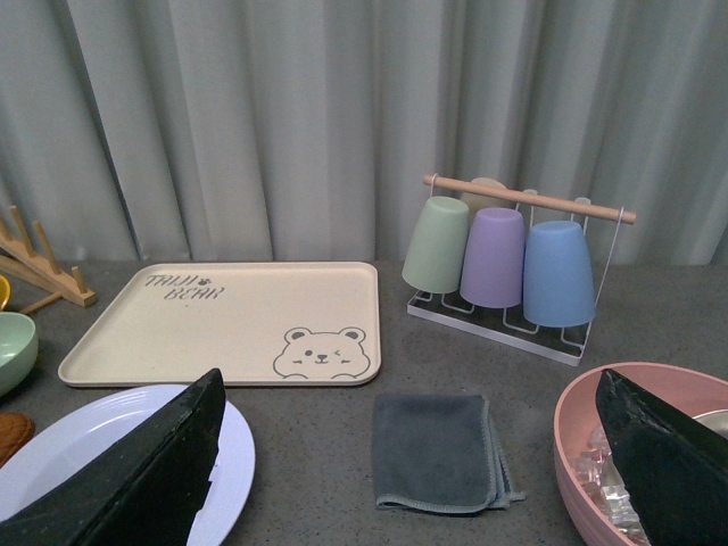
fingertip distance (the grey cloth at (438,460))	35.9 centimetres
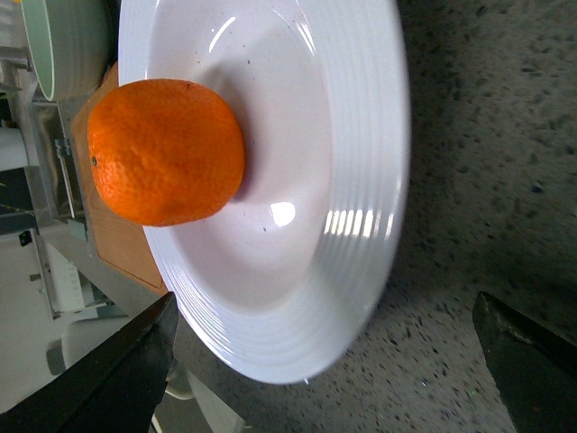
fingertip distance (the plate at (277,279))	7.0 centimetres
